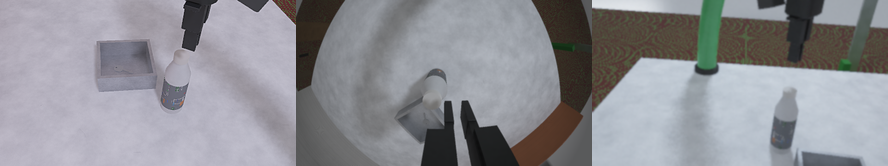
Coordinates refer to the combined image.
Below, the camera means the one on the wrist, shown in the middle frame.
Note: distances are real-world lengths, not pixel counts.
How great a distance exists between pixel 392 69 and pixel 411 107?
13.0cm

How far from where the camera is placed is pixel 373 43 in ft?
0.92

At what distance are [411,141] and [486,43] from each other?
45.6 centimetres

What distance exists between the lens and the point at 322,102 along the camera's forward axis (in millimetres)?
352

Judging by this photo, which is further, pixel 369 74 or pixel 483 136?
pixel 369 74

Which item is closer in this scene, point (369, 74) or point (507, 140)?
point (369, 74)

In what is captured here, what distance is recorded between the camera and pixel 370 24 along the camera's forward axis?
0.26 m

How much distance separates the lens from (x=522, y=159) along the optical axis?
338 mm

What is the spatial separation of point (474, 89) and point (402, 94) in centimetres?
22.8

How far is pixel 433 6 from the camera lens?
254 millimetres

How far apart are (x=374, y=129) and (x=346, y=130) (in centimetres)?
24.9

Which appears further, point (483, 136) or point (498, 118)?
point (498, 118)

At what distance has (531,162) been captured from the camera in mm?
287

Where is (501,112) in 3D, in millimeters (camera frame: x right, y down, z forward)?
(216, 112, 361)

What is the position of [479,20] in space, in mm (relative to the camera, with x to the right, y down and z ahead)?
(101, -179, 267)

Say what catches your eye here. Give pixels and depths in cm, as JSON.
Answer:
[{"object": "tray", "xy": [417, 119], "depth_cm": 35.9}, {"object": "bottle", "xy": [433, 85], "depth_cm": 18.8}]

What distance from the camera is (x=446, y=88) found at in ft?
0.68

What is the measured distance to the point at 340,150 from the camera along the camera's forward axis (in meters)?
0.33
